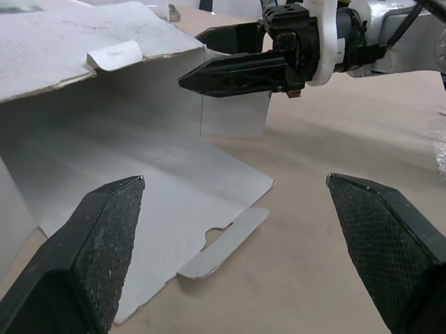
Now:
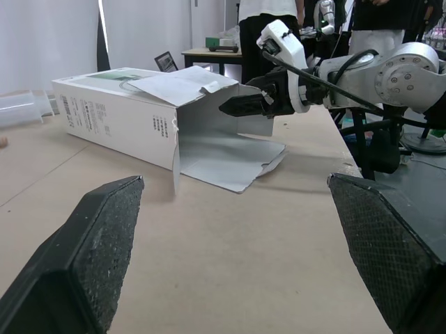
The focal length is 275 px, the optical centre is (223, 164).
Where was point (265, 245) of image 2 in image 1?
[339, 149]
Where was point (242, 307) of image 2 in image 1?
[311, 180]
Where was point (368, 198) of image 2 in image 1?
on the gripper
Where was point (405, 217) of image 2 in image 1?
on the gripper
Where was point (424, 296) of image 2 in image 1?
on the gripper
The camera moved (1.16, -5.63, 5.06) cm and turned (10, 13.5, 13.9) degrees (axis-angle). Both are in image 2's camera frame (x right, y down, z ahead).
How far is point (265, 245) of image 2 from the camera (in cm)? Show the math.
In image 1: (339, 149)
Lens distortion: small
With the camera's turn undone = (339, 149) rotated by (-10, -13.5, -13.9) degrees = (268, 178)
Shift in y = 178 - 245 = -67 px
Pixels from centre = 178 - 164 = 14 px
Depth = (focal length * move down - pixels from centre * move ahead) / shift = (275 * (-5.63) - 14 * 5.06) / (-67) = (-1548.25 - 70.84) / (-67) = -1619.09 / (-67) = 24.2 cm
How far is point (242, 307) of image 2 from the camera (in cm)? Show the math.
In image 1: (311, 180)
Lens distortion: small
With the camera's turn undone = (311, 180) rotated by (-10, -13.5, -13.9) degrees = (252, 213)
Shift in y = 213 - 307 = -94 px
Pixels from centre = 213 - 164 = 49 px
Depth = (focal length * move down - pixels from centre * move ahead) / shift = (275 * (-5.63) - 49 * 5.06) / (-94) = (-1548.25 - 247.94) / (-94) = -1796.19 / (-94) = 19.1 cm
